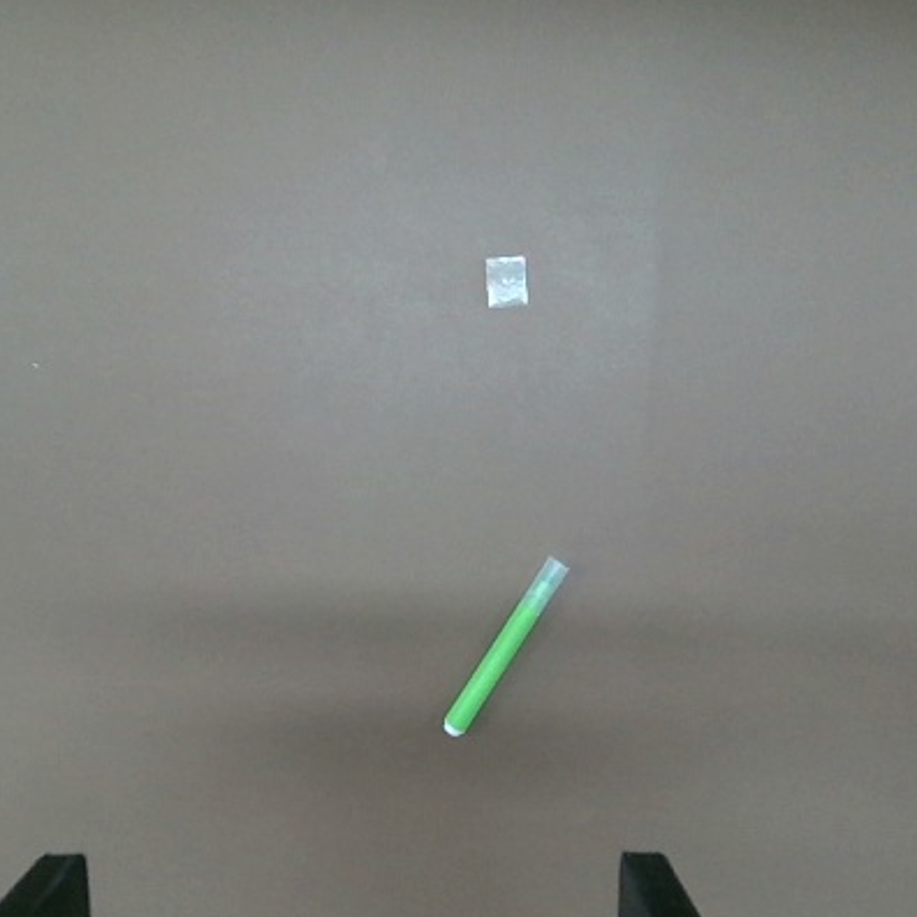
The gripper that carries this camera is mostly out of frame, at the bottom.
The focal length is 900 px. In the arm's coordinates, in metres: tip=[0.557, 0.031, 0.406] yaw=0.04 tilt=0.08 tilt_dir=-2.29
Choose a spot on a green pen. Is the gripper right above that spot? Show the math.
Green pen: pixel (480, 686)
Spot straight below the gripper: (433, 535)
Gap right in the picture ≈ 0.028 m
Gap up in the picture ≈ -0.096 m
Picture right, in the arm's axes = (cos(yaw), sin(yaw)) = (cos(0.04), sin(0.04)) = (0.999, 0.040)
Picture up, in the arm's axes = (-sin(yaw), cos(yaw)) = (-0.040, 0.999)
Move = gap right × picture right + gap up × picture up = 0.028 × (0.999, 0.040) + (-0.096) × (-0.040, 0.999) = (0.032, -0.095) m
New position = tip + move = (0.557, 0.031) + (0.032, -0.095) = (0.589, -0.064) m
Distance to move = √(0.032² + (-0.095)²) = 0.100 m
Lined up (within 0.02 m)? 0.100 ≥ 0.02, so no
